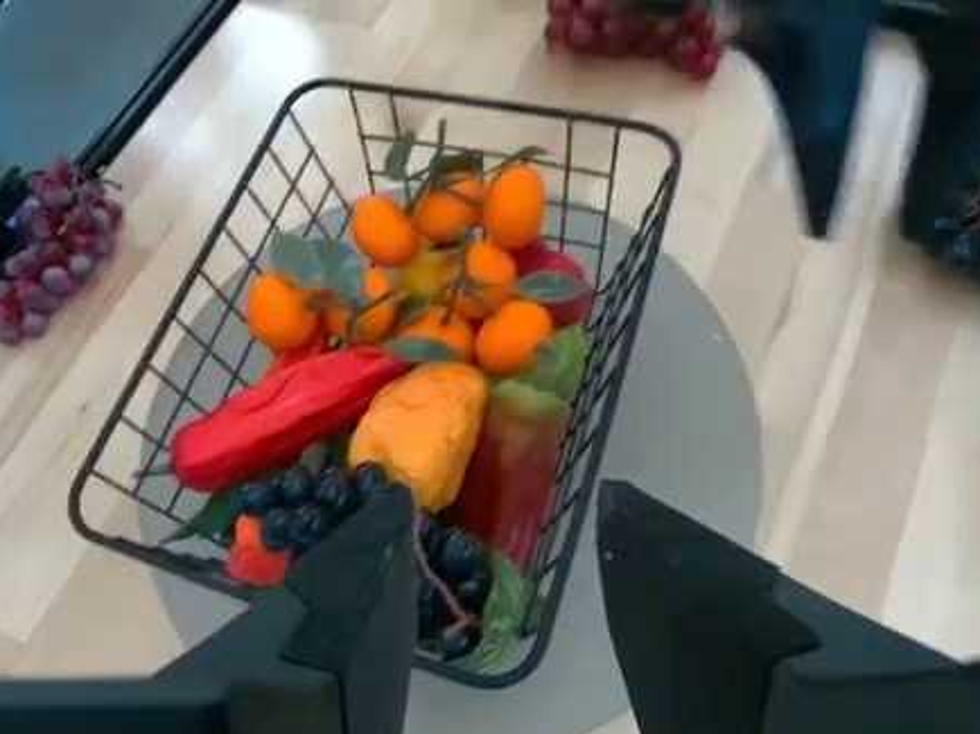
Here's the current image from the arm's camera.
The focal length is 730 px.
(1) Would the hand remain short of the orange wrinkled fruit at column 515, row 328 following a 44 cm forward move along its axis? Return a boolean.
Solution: false
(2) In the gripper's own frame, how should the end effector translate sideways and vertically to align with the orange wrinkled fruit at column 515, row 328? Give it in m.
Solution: Move the gripper 0.035 m to the right and 0.041 m down.
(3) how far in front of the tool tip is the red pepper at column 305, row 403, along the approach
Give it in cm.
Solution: Estimated 25.5 cm.
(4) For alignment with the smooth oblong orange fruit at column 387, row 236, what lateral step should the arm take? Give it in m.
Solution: I'd say 0.035 m to the left.
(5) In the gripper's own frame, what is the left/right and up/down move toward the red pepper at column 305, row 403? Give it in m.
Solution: The sideways and vertical offset from the gripper's axis to the red pepper at column 305, row 403 is 0.074 m to the left and 0.075 m down.
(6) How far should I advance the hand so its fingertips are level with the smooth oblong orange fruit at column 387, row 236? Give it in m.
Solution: 0.327 m or so.
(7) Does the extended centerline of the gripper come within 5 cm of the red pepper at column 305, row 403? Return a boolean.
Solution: false
